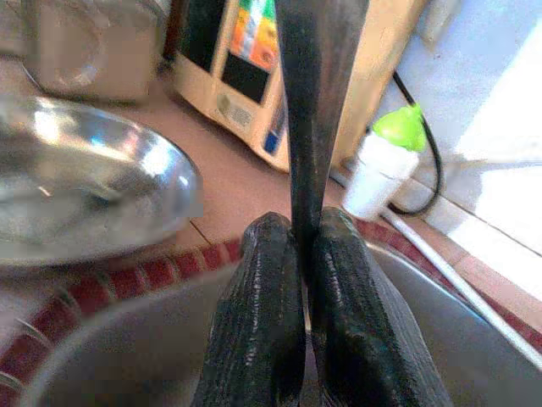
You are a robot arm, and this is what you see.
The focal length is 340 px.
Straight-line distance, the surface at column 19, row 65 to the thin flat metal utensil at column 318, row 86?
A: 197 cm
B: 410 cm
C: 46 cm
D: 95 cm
C
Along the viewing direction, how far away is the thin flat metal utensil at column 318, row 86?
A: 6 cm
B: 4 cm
A
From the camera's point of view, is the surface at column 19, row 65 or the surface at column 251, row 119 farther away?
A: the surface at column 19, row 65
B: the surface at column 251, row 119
A
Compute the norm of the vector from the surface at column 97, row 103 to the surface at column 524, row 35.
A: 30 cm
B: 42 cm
B
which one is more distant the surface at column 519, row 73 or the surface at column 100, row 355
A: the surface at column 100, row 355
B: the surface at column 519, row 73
B
